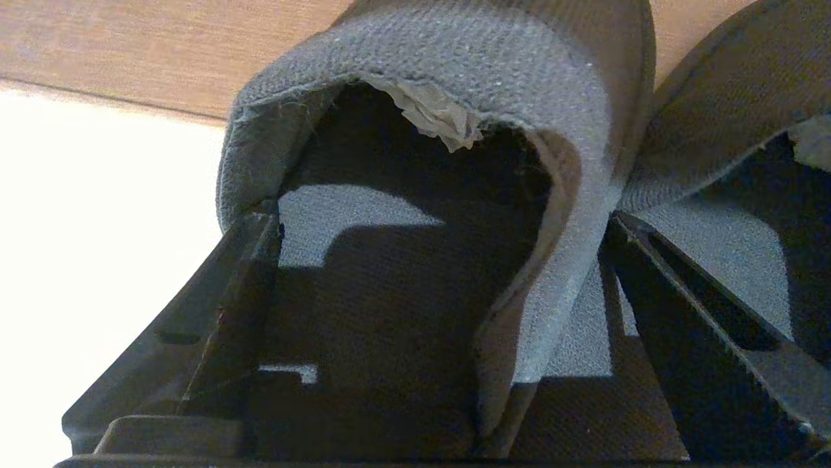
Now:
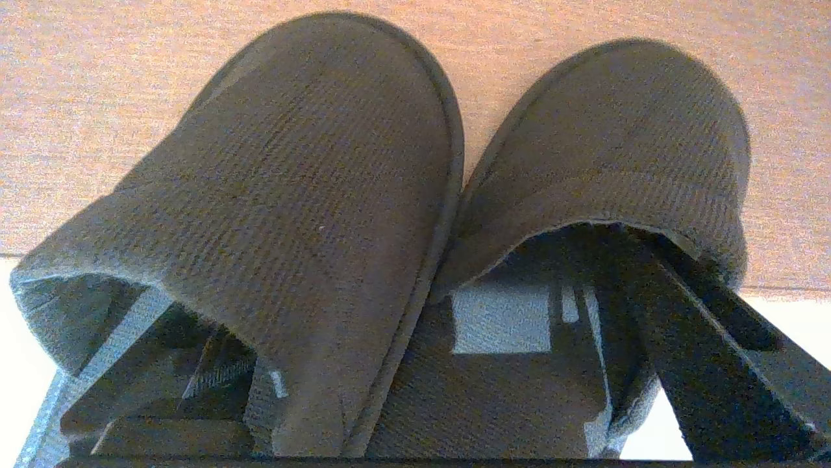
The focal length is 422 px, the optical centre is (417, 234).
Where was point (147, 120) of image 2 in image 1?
out of view
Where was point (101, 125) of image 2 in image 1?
out of view
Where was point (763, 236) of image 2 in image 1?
out of view
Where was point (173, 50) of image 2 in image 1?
out of view
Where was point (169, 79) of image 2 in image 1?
out of view
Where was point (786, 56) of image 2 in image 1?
out of view
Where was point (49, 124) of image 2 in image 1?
out of view
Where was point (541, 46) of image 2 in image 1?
out of view
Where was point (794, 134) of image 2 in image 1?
out of view
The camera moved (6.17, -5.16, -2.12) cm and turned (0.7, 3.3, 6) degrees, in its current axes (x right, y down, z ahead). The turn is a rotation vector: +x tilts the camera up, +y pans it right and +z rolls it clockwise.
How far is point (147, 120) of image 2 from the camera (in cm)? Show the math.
Match in image 1: out of view, so can't triangulate
Estimated depth ≈ 17.8 cm
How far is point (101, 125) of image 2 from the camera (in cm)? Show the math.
Match in image 1: out of view, so can't triangulate
Estimated depth ≈ 17.4 cm
